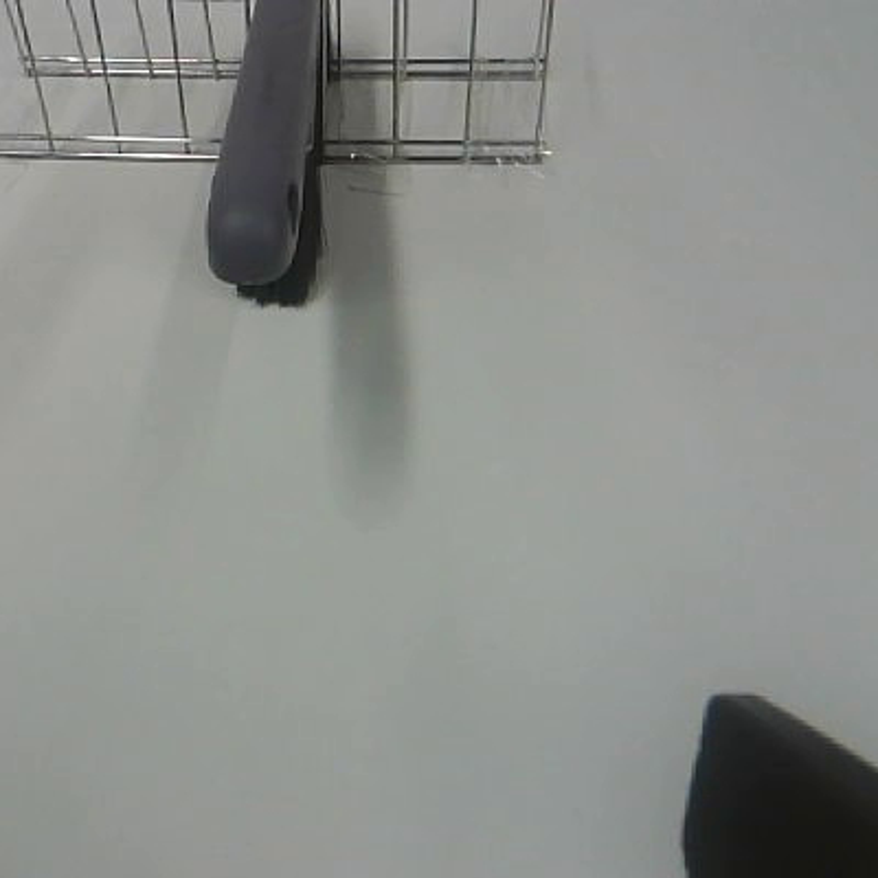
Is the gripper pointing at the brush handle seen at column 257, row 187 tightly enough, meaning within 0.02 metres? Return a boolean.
False
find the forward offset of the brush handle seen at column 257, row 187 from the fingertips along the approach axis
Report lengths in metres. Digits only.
0.248
